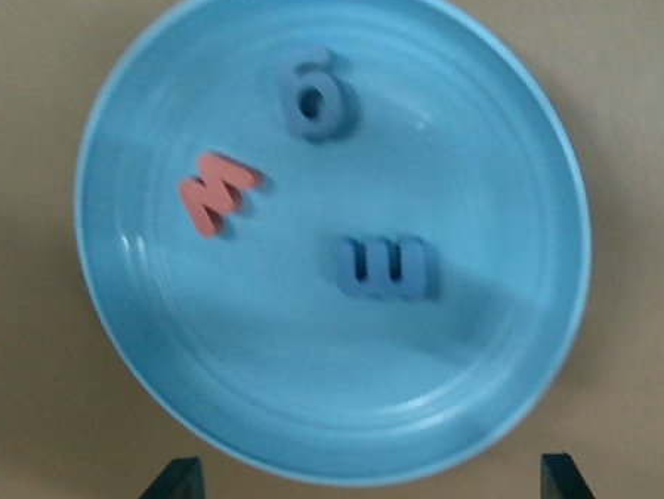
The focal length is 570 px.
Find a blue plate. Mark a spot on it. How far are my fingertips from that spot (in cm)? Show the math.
Where the fingertips would meet: pixel (373, 462), depth ~ 16.4 cm
Blue plate: pixel (317, 384), depth ~ 24.8 cm
Ahead = object depth - fingertip depth = 24.8 - 16.4 = 8.4 cm
Right of the fingertips ~ -3.0 cm
Down from the fingertips ~ -0.3 cm
Distance = sqrt(ahead**2 + right**2 + down**2) = sqrt(8.4**2 + (-3.0)**2 + (-0.3)**2) = 8.9 cm
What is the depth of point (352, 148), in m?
0.221
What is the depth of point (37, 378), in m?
0.278
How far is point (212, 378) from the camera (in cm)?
24.9
